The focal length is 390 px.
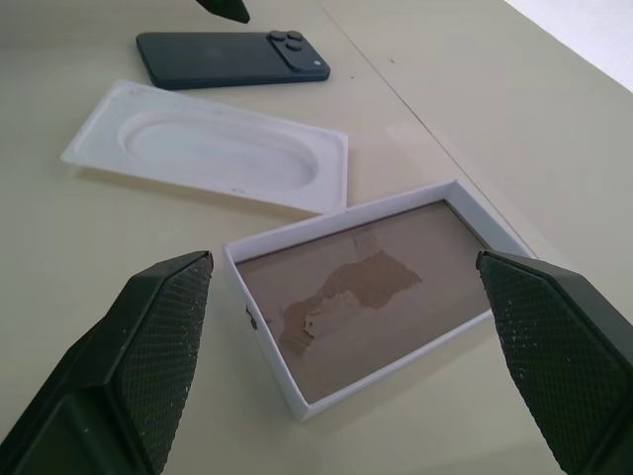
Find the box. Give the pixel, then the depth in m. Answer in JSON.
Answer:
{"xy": [288, 391], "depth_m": 0.170}

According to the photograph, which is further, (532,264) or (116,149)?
(116,149)

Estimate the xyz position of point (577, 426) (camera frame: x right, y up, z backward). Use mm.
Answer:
(44, -32, -64)

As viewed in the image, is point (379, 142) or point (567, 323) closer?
point (567, 323)

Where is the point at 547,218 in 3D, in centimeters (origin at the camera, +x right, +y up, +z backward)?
(18.5, 1.5, -30.2)

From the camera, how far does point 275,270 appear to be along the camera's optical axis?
219mm

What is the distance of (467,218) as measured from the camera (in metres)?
0.279

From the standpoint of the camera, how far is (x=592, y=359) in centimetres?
6.1

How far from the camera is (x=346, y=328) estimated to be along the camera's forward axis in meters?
0.204

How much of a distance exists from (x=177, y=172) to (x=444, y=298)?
18.4 cm

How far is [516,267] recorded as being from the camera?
8.4 centimetres

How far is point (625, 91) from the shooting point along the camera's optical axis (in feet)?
1.651

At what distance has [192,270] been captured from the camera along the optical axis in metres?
0.088

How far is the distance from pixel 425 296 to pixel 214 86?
0.784ft

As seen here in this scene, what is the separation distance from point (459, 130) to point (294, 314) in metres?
0.260

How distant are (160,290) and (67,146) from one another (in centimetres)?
22.7

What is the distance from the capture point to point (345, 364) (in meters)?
0.191

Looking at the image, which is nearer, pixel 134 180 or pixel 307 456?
pixel 307 456
